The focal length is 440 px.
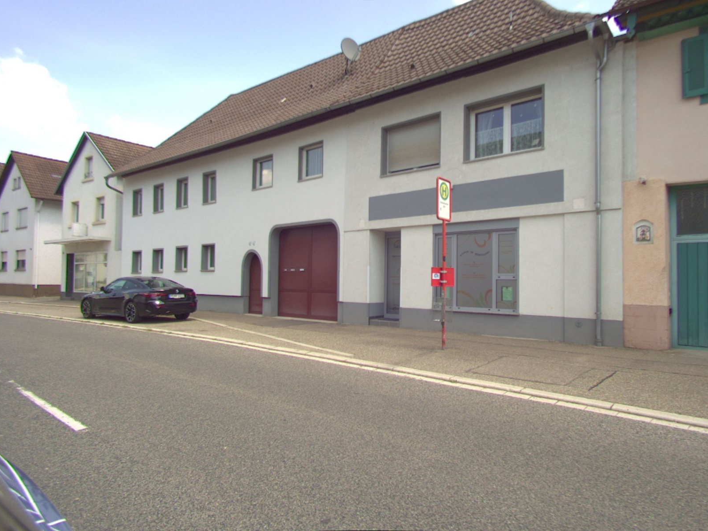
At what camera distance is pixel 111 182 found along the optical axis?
22651 mm

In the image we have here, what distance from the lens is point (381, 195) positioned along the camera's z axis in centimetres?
1186

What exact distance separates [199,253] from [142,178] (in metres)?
5.83

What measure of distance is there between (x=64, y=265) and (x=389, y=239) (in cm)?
2156

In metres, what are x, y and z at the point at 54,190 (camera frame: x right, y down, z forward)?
(-19.76, -4.84, 29.94)

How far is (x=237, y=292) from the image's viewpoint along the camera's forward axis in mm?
16026

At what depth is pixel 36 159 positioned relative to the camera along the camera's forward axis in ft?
105

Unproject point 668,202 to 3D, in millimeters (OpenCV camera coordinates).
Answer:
(5630, -1106, 7673)

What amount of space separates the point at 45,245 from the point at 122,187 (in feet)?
35.9

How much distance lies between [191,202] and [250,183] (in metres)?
3.65

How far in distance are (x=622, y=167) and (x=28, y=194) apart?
1348 inches

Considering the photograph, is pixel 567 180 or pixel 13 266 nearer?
pixel 567 180

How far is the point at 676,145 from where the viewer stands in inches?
301

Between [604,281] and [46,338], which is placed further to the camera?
[46,338]

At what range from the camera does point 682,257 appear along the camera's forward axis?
7792mm

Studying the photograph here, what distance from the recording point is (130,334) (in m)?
11.3

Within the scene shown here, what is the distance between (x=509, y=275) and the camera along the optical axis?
31.5ft

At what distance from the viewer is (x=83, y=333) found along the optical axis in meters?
11.7

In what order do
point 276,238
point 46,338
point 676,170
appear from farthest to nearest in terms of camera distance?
point 276,238
point 46,338
point 676,170

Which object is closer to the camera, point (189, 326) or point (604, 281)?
point (604, 281)

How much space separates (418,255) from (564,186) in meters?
3.74

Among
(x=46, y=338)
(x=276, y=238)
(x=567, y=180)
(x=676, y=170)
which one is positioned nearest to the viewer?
(x=676, y=170)

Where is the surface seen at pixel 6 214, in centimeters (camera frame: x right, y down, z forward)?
(-2459, -354, 3226)
